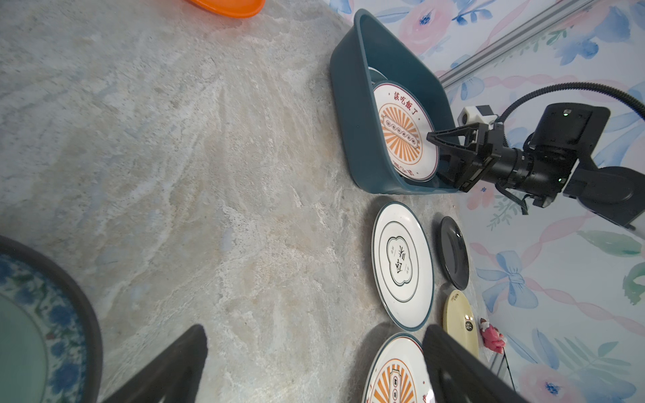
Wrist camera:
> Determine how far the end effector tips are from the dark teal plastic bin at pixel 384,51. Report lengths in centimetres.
43.0cm.
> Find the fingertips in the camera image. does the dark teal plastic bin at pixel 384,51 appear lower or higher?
Higher.
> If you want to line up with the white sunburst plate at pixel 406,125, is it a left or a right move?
Right.
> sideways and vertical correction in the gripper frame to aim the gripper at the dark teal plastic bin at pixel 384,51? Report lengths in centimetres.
Right 11.4cm, then up 13.4cm.
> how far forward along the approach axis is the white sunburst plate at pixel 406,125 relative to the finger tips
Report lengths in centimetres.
37.1cm.
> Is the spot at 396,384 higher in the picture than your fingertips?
No.
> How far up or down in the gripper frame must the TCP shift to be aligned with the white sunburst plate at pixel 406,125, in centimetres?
Up 2.4cm.
